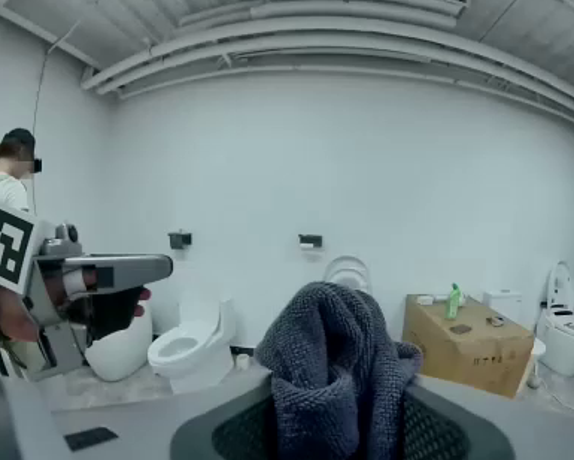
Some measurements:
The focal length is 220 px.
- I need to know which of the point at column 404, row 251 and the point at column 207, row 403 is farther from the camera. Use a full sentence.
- From the camera's viewpoint, the farther of the point at column 404, row 251 and the point at column 207, row 403 is the point at column 404, row 251.
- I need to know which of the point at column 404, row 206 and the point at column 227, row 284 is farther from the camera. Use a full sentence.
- From the camera's viewpoint, the farther of the point at column 404, row 206 and the point at column 227, row 284 is the point at column 227, row 284.
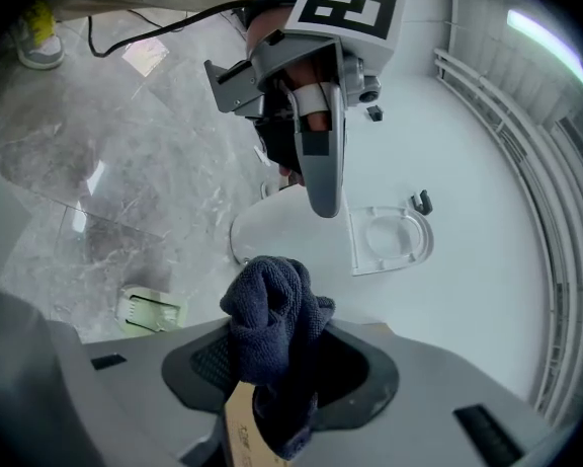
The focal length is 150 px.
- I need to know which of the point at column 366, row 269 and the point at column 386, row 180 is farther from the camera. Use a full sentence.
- From the camera's viewpoint, the farther of the point at column 366, row 269 and the point at column 386, row 180 is the point at column 386, row 180.
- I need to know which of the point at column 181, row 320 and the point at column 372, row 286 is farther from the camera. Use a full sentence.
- From the camera's viewpoint, the farther of the point at column 181, row 320 and the point at column 372, row 286 is the point at column 372, row 286.
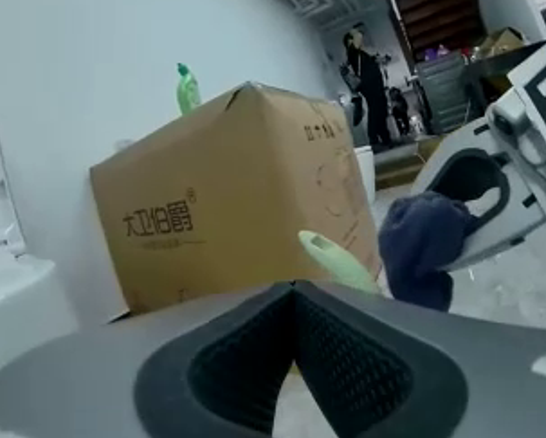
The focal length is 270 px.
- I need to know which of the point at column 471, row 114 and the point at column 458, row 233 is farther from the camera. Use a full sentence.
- From the camera's viewpoint, the farther of the point at column 471, row 114 and the point at column 458, row 233 is the point at column 471, row 114.
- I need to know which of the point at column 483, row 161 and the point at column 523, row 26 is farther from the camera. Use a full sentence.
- From the camera's viewpoint, the farther of the point at column 483, row 161 and the point at column 523, row 26 is the point at column 523, row 26.
